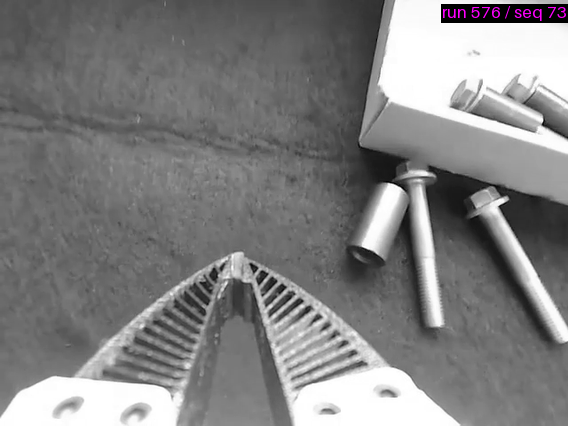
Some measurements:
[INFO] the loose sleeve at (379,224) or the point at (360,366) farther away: loose sleeve at (379,224)
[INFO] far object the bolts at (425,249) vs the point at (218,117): point at (218,117)
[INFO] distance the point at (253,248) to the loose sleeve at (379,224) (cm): 5.6
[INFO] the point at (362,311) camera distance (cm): 17.6
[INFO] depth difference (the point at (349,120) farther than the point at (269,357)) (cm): 12.7
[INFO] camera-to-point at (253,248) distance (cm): 17.9
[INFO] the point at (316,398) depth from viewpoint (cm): 7.4
